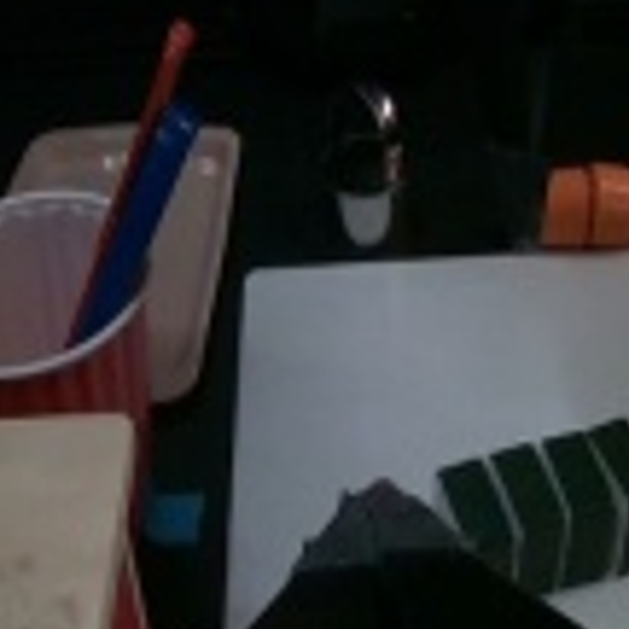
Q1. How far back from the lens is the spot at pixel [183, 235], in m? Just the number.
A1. 0.553

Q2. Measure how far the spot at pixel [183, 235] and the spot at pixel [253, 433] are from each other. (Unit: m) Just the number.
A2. 0.147

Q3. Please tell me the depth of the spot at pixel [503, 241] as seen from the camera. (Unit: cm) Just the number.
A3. 53.2

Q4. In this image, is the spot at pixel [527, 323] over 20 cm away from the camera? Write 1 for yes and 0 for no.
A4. 1

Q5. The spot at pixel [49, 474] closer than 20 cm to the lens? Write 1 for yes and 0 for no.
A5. 0

